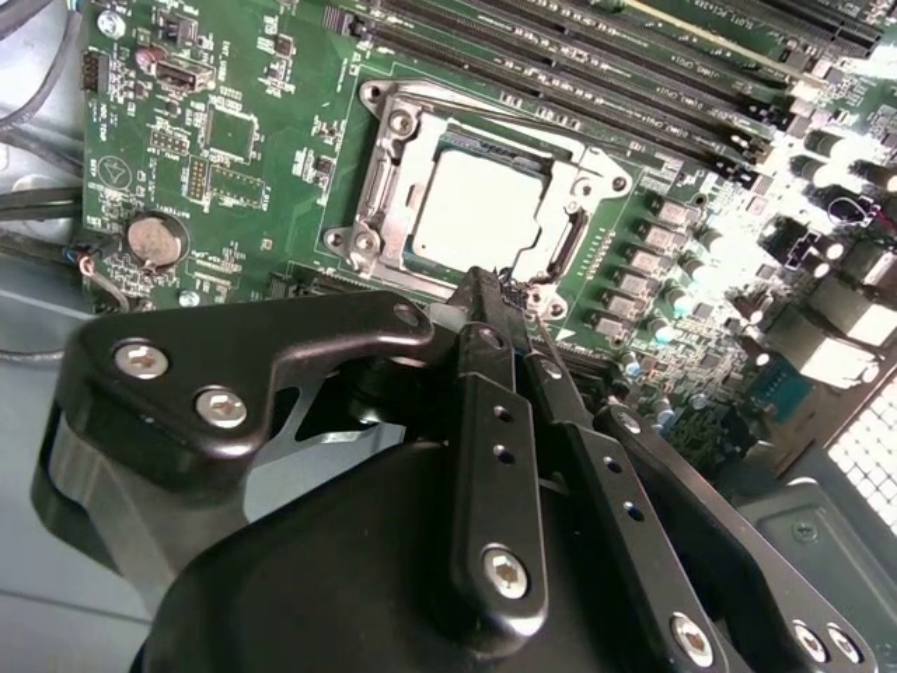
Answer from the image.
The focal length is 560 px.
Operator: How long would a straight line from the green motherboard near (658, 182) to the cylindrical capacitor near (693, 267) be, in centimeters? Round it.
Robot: ~4cm.
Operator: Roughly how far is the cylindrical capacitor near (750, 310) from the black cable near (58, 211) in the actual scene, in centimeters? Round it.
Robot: ~28cm.
